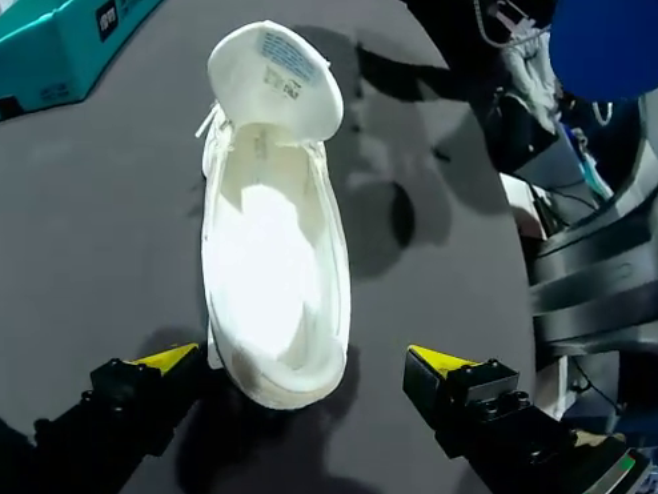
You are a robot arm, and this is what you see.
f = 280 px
Q: Which of the point at (307, 73) and the point at (135, 260) is at the front, depth-wise? Tell me briefly.
A: It's the point at (307, 73).
Q: What's the camera depth reading for the point at (356, 180)? Tell me briefly.
A: About 28.7 centimetres.
Q: Determine whether the point at (374, 457) is positioned farther from the camera than the point at (173, 44). Answer yes or no.
A: no
Q: camera to the point at (438, 151) distance pls
Tell me briefly.
A: It's roughly 34.8 centimetres from the lens.
Q: Depth of the point at (113, 145) from the viewer? Tell me briefly.
A: The camera is 21.7 centimetres from the point at (113, 145).
